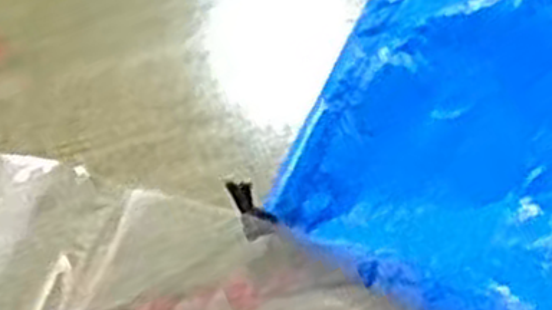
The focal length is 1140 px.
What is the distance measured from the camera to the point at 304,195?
1.560 ft

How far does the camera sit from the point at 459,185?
0.49 meters

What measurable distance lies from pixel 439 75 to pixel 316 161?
0.07 meters

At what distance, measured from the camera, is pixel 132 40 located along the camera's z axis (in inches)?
21.53

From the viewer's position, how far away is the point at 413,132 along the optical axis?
495 millimetres

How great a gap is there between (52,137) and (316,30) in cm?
13.4

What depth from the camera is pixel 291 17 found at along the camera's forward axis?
0.55 meters

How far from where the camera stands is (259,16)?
550 millimetres

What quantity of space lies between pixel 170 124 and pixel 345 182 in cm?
9.1

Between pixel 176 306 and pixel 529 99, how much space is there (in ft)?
0.59

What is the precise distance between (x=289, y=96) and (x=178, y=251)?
92 mm

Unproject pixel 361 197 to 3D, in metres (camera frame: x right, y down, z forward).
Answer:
(0.036, 0.018, 0.479)

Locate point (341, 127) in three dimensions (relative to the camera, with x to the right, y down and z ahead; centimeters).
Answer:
(2.8, -1.2, 49.2)

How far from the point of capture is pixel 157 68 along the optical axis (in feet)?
1.76

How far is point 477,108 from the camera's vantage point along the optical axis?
1.639 feet

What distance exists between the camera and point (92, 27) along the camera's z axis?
1.814 ft

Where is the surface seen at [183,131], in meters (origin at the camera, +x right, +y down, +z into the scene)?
(-0.042, -0.011, 0.517)

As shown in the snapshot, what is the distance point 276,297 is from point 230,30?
0.463 ft
